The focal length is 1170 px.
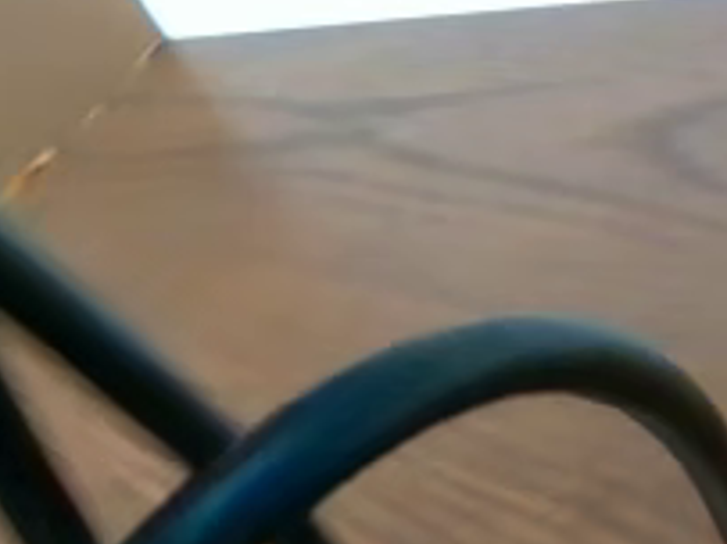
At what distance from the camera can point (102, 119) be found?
0.903 meters

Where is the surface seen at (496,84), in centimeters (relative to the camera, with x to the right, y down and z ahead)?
(6.5, -9.5, 63.0)

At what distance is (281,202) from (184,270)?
0.066m

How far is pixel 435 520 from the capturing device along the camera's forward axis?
16.51 inches

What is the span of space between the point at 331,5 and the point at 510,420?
1.413 ft

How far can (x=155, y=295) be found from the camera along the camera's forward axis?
64.9 centimetres

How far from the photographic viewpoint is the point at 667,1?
607mm

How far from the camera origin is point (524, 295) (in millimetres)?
492

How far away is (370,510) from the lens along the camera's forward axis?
439mm

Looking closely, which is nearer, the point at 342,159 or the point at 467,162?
the point at 467,162

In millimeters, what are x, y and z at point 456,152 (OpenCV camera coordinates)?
(44, -58, 602)

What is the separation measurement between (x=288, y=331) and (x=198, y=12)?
422mm

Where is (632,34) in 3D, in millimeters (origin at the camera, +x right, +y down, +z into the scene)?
(126, -113, 601)

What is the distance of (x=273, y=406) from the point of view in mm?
520

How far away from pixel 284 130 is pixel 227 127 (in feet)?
0.212

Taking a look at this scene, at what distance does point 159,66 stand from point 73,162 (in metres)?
0.112

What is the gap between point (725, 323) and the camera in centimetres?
42.7

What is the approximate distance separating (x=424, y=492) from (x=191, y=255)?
275 mm

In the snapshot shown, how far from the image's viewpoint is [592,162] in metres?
0.538
